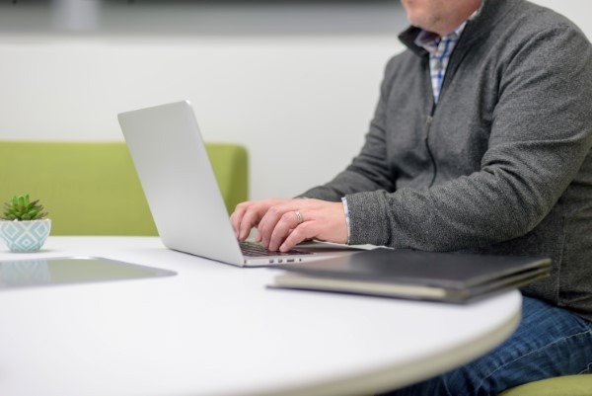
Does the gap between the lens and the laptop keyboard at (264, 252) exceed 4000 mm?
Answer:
no
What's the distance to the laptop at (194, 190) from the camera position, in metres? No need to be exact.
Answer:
The range from the camera to the laptop at (194, 190) is 1.54 m.
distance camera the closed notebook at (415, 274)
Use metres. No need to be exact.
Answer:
Looking through the camera, the closed notebook at (415, 274) is about 1.27 m away.
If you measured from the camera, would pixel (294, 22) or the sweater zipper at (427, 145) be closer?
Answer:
Measured from the camera, the closer of pixel (294, 22) and the sweater zipper at (427, 145) is the sweater zipper at (427, 145).
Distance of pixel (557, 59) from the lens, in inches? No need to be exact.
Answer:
From where the picture was taken, pixel (557, 59) is about 68 in away.
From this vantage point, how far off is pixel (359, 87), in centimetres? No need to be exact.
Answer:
Pixel (359, 87) has a depth from the camera of 258 cm.
